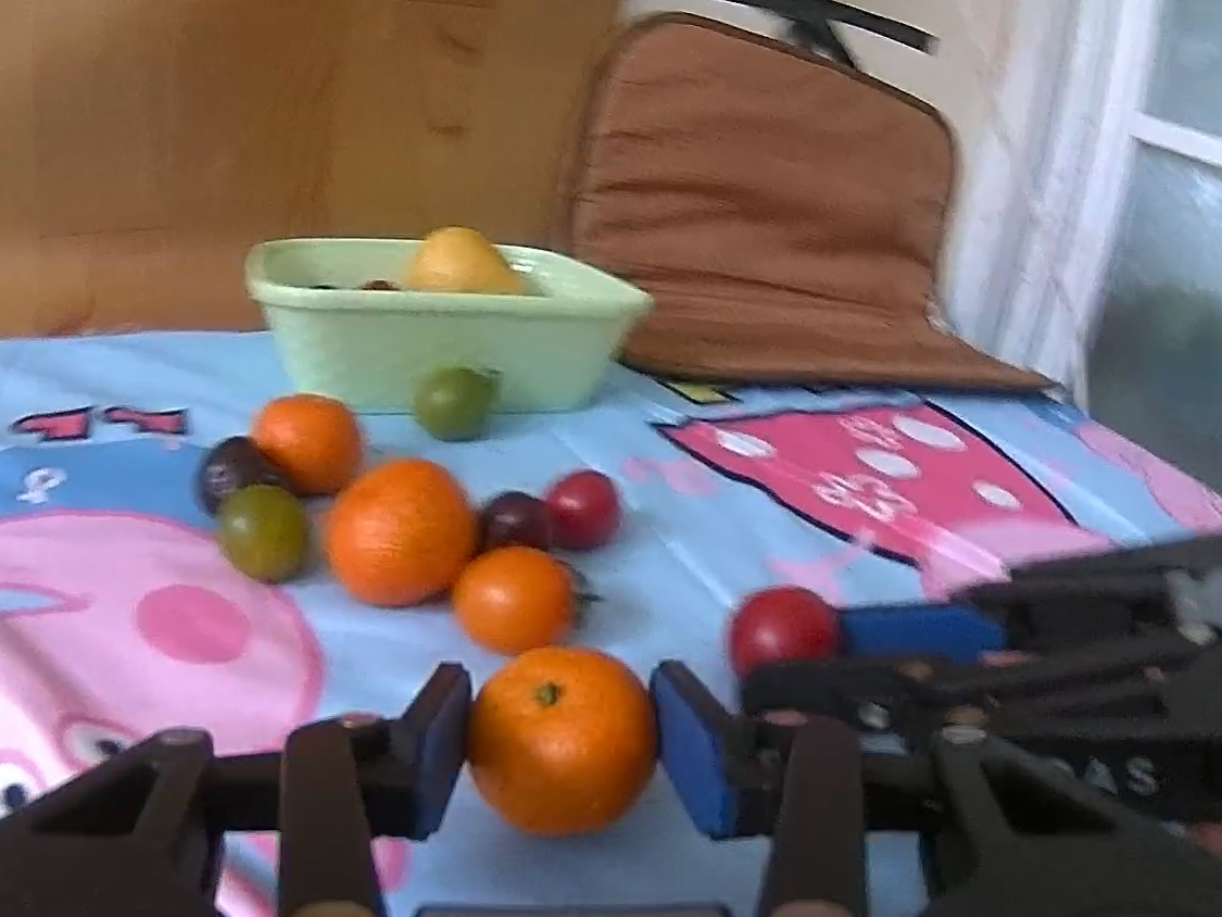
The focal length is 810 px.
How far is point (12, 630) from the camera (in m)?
0.17
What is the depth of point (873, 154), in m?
0.57
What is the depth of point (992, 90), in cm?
61.4
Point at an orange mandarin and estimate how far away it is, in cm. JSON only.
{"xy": [564, 742], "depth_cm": 13.3}
